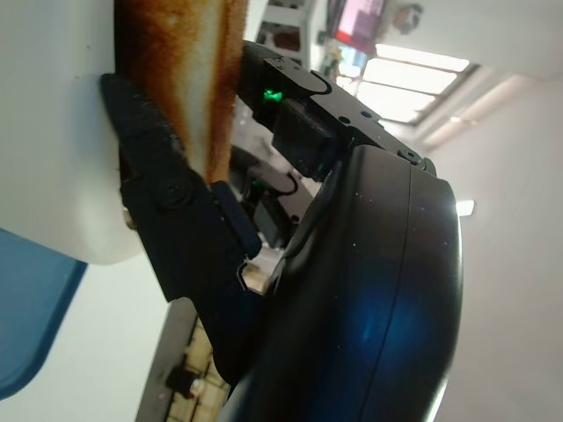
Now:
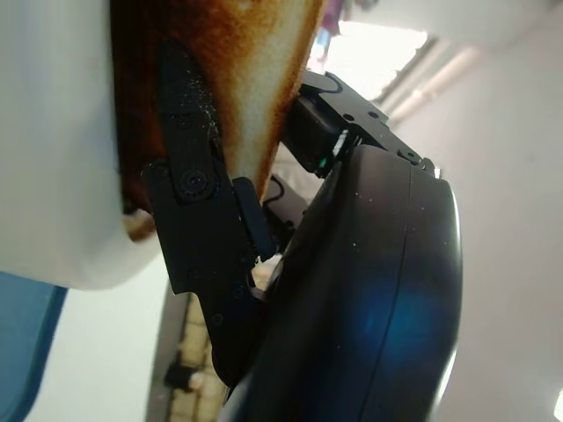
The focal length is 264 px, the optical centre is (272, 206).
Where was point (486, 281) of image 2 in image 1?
[516, 323]
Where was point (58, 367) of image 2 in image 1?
[67, 340]
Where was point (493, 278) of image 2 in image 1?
[525, 320]
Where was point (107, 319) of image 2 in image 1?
[117, 304]
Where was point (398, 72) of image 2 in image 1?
[436, 96]
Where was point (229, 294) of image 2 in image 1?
moved
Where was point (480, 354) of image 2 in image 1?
[503, 402]
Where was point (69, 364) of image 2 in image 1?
[77, 339]
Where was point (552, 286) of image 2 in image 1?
out of view
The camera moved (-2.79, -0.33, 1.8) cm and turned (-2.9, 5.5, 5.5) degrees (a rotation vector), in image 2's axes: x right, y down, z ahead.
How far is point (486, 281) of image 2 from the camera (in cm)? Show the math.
In image 1: (516, 323)
Lens distortion: too large to triangulate
Depth ≈ 225.6 cm
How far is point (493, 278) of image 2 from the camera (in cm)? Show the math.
In image 1: (525, 320)
Lens distortion: too large to triangulate
Depth ≈ 221.0 cm
